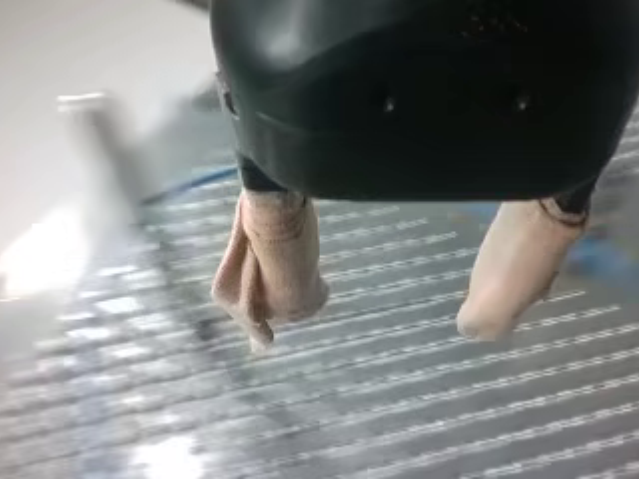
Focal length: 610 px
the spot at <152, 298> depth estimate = 34.5 cm
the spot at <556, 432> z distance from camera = 29.5 cm
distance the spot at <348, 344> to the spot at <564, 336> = 12.1 cm
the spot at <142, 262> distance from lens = 36.1 cm
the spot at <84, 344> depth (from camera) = 32.8 cm
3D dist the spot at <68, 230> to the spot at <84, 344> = 8.1 cm
